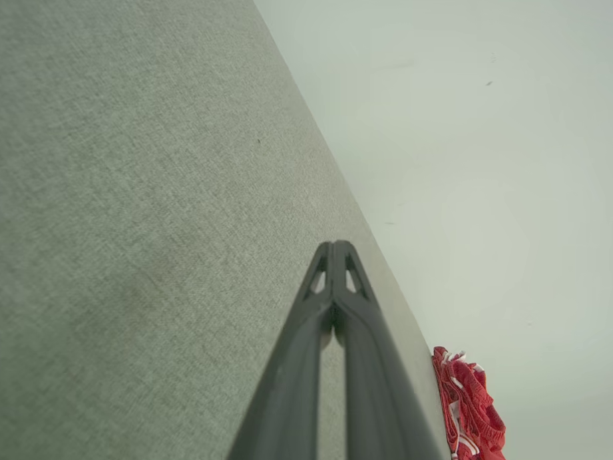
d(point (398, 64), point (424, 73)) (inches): 1.5
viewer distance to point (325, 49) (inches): 18.0
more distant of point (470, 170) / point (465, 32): point (470, 170)
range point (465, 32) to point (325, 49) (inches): 7.6
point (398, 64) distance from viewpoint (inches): 17.3
